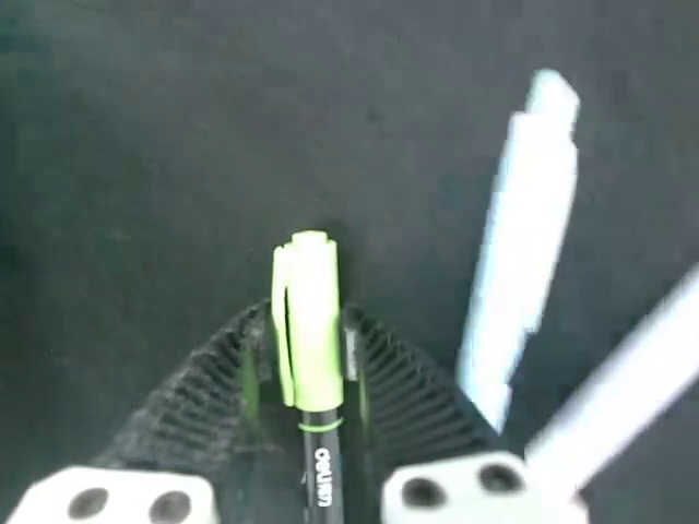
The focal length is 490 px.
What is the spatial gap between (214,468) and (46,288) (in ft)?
0.245

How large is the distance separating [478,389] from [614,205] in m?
0.059

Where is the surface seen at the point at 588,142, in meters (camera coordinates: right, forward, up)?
(0.060, 0.122, 0.028)

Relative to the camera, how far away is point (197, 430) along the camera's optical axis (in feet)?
0.287

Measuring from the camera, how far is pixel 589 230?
127 mm

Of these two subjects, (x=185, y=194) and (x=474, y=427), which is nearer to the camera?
(x=474, y=427)

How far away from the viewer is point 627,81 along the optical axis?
11.9 centimetres

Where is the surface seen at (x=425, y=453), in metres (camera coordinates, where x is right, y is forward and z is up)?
(0.014, 0.085, -0.034)

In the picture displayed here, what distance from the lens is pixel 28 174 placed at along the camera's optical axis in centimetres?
11.7

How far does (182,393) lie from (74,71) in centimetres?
7.6

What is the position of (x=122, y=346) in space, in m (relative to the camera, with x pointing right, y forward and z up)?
(-0.057, 0.129, -0.023)

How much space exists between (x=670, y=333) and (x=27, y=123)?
6.49 inches

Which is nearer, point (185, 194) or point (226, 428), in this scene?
point (226, 428)

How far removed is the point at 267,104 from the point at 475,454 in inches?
3.42

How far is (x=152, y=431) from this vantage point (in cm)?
8.6

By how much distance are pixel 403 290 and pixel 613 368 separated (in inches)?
2.39

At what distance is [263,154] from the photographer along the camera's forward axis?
4.70 inches

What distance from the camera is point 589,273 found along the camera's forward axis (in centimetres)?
12.9

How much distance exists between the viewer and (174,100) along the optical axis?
0.115 m

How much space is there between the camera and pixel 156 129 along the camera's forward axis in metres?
0.116
